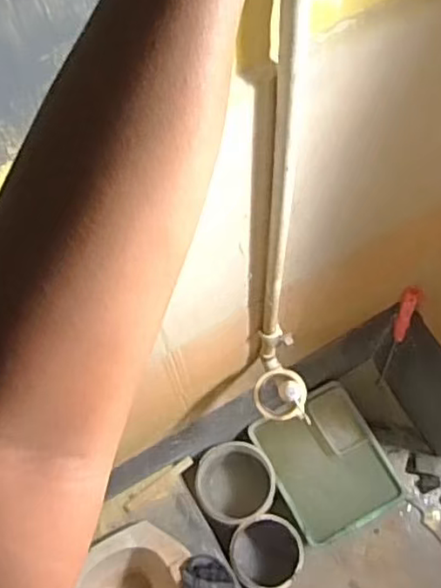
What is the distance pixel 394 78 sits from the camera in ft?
2.212

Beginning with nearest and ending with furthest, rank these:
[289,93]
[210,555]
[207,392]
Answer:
1. [289,93]
2. [207,392]
3. [210,555]

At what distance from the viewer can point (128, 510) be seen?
1.692 m

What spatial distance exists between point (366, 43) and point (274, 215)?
0.214 meters

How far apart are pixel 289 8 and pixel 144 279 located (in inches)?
12.42

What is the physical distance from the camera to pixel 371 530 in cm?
184.3

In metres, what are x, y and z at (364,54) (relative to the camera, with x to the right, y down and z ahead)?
(0.136, -0.225, 0.619)

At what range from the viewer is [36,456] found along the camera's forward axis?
247 millimetres

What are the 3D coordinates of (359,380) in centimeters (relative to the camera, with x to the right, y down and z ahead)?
(43.4, 27.1, 197.1)

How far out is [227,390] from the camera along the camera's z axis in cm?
140.3

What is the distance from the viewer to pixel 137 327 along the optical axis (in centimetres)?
26.5

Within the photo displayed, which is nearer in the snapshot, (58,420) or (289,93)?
(58,420)

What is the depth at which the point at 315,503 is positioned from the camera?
72.90 inches

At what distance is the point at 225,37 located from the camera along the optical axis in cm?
26.8

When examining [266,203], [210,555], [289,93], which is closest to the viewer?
[289,93]

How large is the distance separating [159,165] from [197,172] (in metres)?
0.021

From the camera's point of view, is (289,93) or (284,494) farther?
(284,494)

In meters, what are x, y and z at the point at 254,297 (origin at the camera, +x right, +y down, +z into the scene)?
(0.053, 0.007, 1.009)

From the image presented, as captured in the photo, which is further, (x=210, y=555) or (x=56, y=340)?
(x=210, y=555)

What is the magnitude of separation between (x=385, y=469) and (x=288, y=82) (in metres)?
1.545

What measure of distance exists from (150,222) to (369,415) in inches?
72.51

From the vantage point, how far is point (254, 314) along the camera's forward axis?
107.8cm

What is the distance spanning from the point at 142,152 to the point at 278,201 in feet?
1.592
